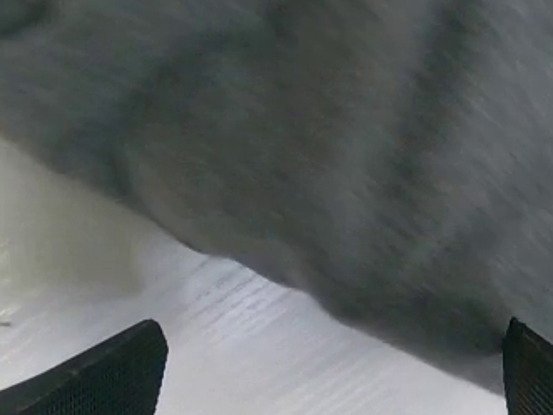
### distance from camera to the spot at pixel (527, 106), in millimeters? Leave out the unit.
156

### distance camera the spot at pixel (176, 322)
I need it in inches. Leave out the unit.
6.6

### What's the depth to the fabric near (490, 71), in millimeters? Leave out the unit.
151

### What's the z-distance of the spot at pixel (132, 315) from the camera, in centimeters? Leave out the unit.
16.5

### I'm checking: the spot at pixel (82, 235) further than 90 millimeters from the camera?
yes

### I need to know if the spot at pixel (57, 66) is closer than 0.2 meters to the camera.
yes

